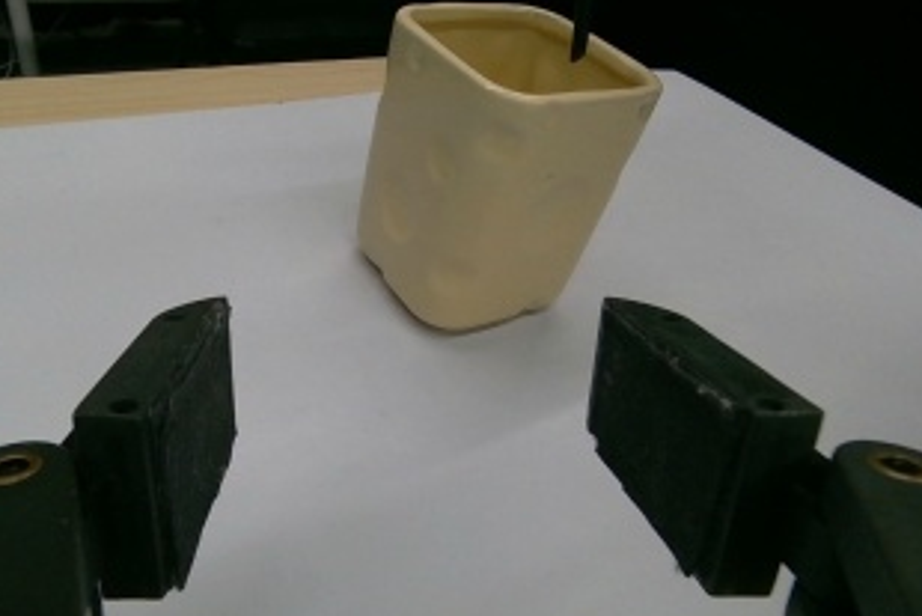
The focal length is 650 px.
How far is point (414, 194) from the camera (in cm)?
25.2
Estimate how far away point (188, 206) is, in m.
0.32
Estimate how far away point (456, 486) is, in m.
0.23
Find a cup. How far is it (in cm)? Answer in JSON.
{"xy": [510, 123], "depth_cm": 20.8}
